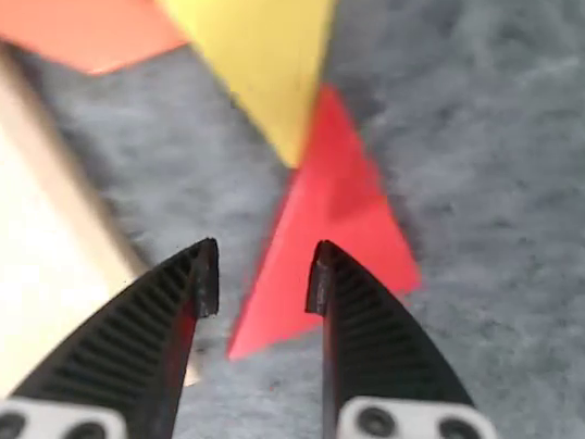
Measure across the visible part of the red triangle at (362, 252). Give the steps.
Physical size ~ 4.8 cm
Opposite edges: (277, 221), (417, 272)
Size in pixels = sqrt((417 - 277)**2 + (272 - 221)**2) = 149 px
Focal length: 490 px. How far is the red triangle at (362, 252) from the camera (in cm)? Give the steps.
Distance from the camera = focal length * physical size / size in pixels = 490 * 4.8 / 149 = 15.8 cm
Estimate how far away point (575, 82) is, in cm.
13.5
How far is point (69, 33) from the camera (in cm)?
13.6
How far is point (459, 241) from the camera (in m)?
0.155
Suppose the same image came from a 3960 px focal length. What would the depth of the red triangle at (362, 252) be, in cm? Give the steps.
Distance from the camera = focal length * physical size / size in pixels = 3960 * 4.8 / 149 = 127.6 cm
